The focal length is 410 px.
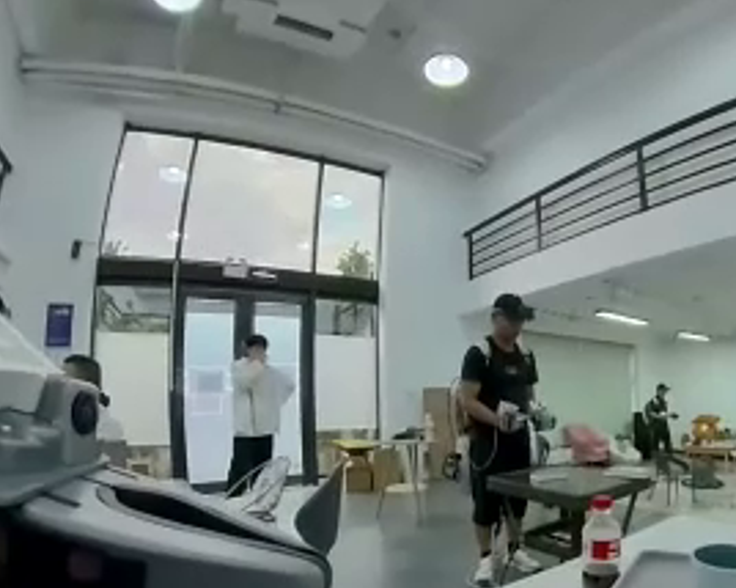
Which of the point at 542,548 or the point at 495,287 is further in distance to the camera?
the point at 495,287

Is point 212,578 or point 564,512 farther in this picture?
point 564,512

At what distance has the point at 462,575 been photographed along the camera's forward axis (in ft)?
7.25

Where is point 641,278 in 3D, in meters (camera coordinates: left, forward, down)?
(-2.900, 3.937, -0.304)

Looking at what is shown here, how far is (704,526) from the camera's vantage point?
613 millimetres

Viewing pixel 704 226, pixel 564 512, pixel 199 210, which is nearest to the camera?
pixel 564 512

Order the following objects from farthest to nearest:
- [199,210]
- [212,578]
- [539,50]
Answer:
[199,210]
[539,50]
[212,578]

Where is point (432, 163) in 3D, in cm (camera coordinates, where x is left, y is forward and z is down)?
(-90.8, 651.6, -201.5)

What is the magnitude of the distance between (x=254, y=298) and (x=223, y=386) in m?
1.13

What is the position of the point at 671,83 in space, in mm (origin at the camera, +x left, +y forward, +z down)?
(-2808, 3452, -2357)

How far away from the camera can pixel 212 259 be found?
5470 millimetres

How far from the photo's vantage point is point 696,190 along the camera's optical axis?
2.92 metres

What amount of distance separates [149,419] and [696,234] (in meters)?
5.97

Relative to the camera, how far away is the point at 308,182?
19.930 feet

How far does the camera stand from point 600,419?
5.49 metres

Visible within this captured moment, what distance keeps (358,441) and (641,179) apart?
457.0 cm

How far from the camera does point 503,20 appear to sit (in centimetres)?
448.2

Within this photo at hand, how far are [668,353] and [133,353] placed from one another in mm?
7421

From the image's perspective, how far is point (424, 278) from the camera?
609.0cm

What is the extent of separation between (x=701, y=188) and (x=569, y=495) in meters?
3.08

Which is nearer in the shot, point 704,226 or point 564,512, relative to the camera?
point 564,512

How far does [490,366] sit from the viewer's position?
2.20m

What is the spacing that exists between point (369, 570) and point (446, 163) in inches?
228.26
